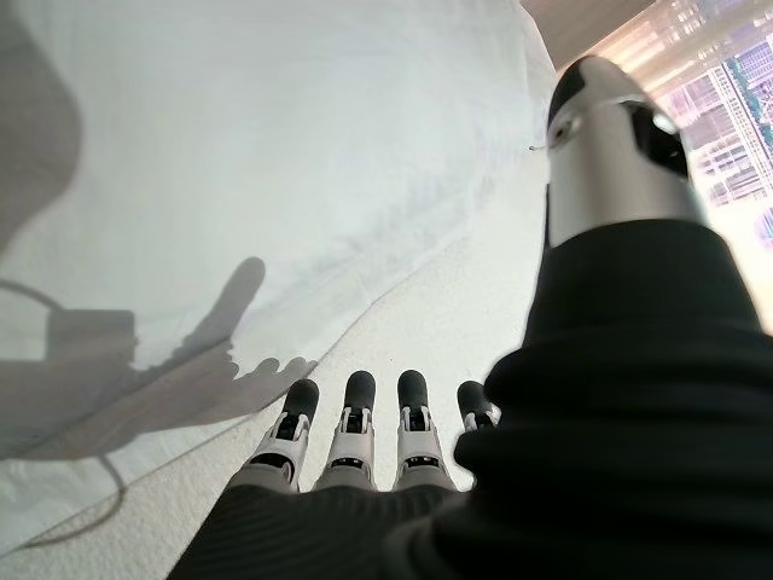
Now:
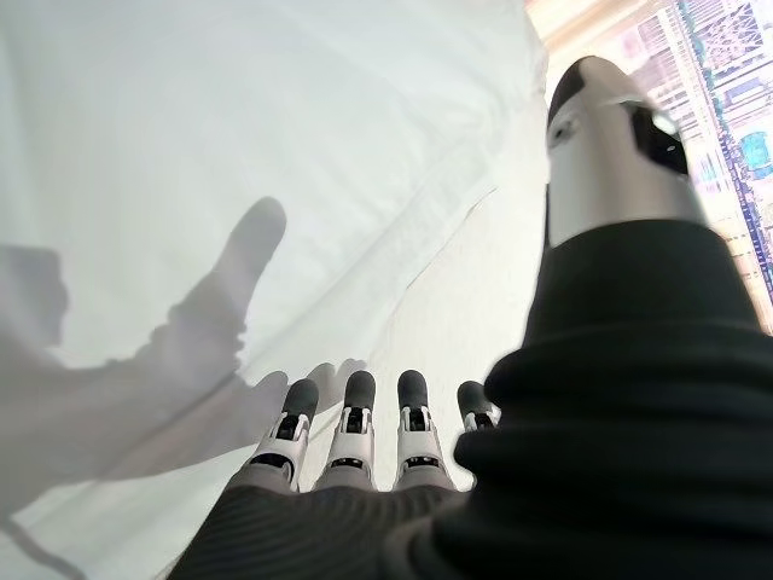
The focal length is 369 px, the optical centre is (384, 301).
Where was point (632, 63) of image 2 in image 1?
[682, 120]
